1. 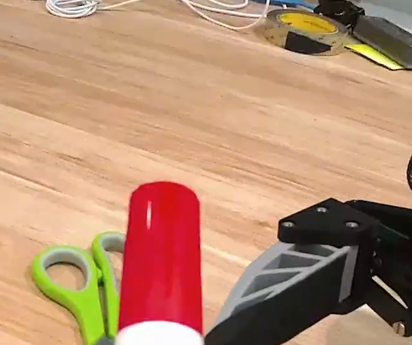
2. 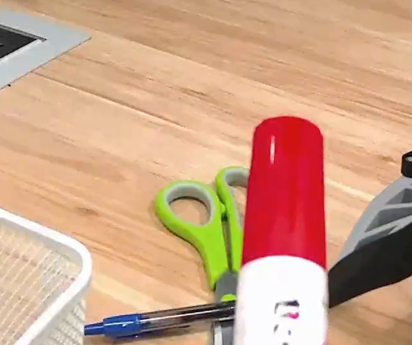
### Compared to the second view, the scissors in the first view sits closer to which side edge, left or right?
left

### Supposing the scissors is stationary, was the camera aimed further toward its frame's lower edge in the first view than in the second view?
no

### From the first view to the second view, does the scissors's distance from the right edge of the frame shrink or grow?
shrink

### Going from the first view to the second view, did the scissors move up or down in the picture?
up

